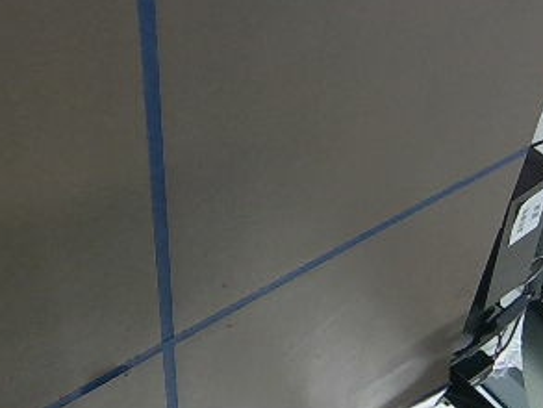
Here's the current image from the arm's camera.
1. Find the depth of the spot at (128, 78).
0.455 metres
2. i need the depth for the spot at (529, 280)
1.242 metres
3. What's the 3D distance the spot at (260, 147) to the spot at (232, 319)?
0.177 metres
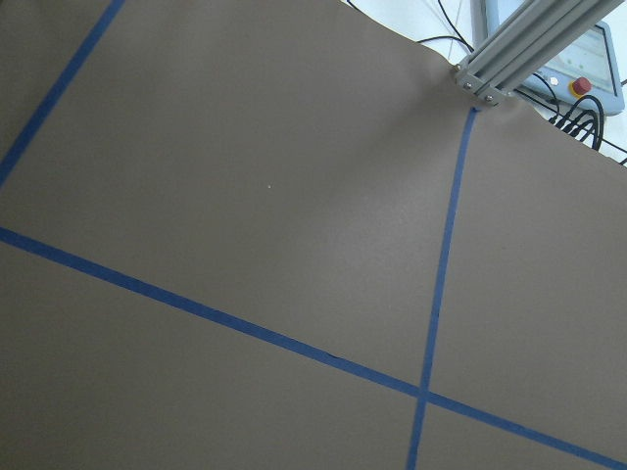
4. Find the depth of the spot at (350, 339).
0.417 metres
5. i need the depth for the spot at (436, 183)
0.509 metres
6. What's the 3D distance the spot at (436, 183) to the spot at (364, 210)?
0.101 metres
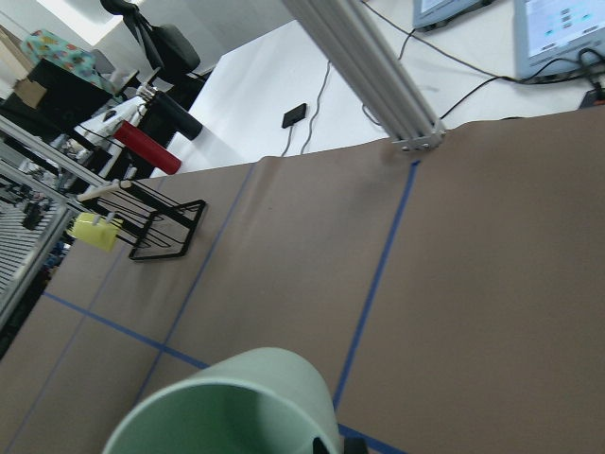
7. Find the depth of the spot at (526, 252).
0.441 metres
8. i need the depth for the spot at (572, 399)
0.355 metres
9. What's the 3D distance the spot at (572, 399) to the spot at (326, 334)?
0.275 metres
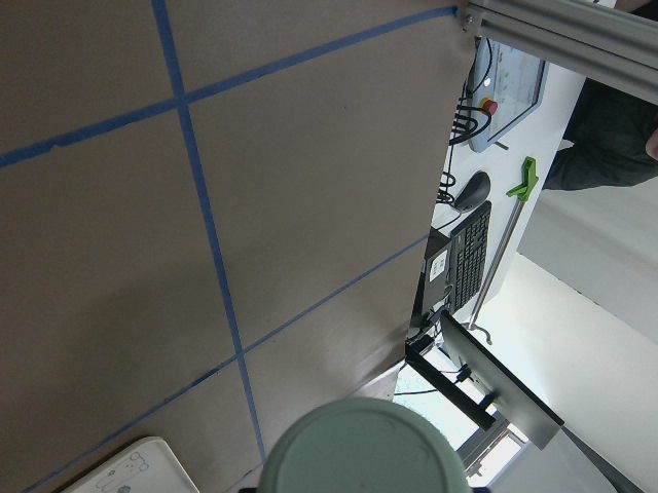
10. Find the depth of the spot at (472, 155).
1.016 metres
11. i need the depth for the spot at (534, 126)
1.139 metres
12. What's the 3D distance the spot at (472, 155) to the spot at (270, 298)?
0.594 metres
